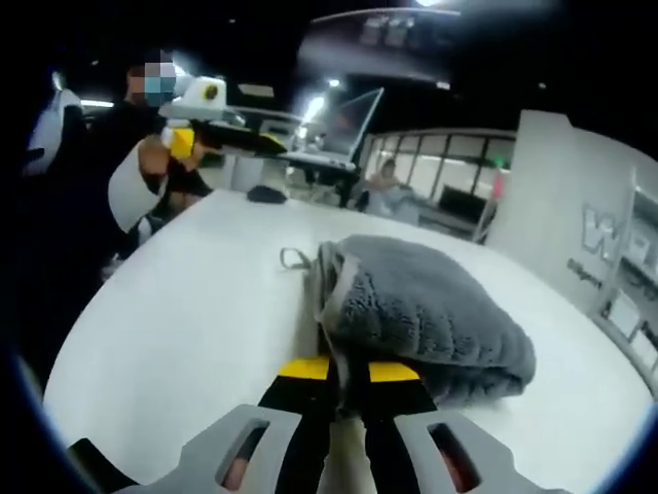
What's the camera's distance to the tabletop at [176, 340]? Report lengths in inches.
Maybe 4.1 in.
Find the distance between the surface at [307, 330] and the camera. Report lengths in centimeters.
Somewhere near 15.8 cm.
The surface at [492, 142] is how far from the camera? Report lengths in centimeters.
272.6 cm or so.
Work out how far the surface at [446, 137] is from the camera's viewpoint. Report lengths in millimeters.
Around 3732 mm.
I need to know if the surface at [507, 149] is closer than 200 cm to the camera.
nope
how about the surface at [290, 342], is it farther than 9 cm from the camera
yep
